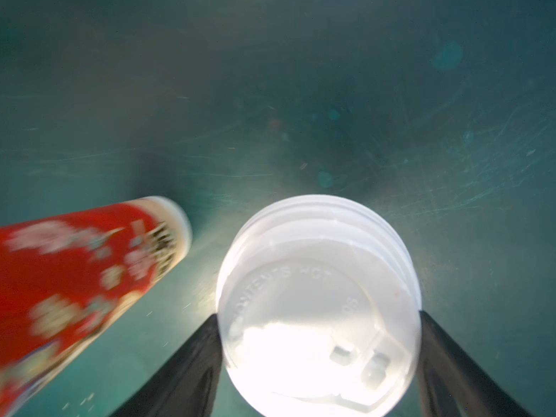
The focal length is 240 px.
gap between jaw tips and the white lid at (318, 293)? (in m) 0.023 metres
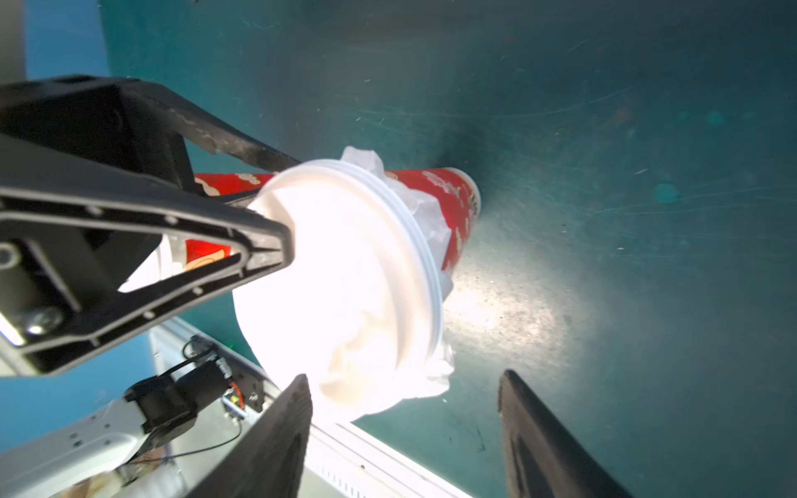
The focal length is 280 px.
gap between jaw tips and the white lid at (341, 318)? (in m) 0.033 metres
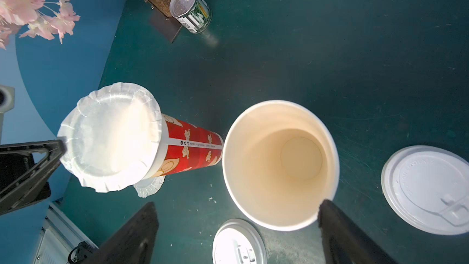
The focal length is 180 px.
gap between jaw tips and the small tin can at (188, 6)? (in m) 0.406 metres
